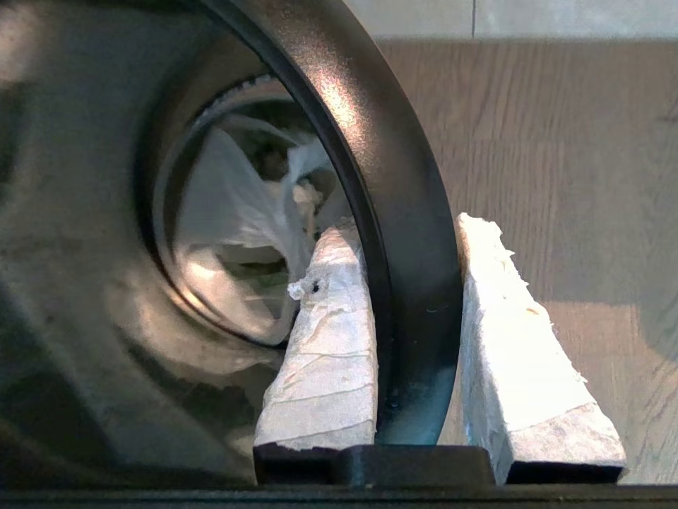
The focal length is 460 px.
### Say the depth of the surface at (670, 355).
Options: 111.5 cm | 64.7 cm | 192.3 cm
64.7 cm

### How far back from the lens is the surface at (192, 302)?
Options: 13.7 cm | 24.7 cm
24.7 cm

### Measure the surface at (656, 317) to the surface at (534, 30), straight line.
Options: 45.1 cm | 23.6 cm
45.1 cm

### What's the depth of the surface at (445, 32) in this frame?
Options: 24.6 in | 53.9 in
24.6 in

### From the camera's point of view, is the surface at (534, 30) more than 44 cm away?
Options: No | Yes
Yes

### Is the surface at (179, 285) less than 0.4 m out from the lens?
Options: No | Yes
Yes

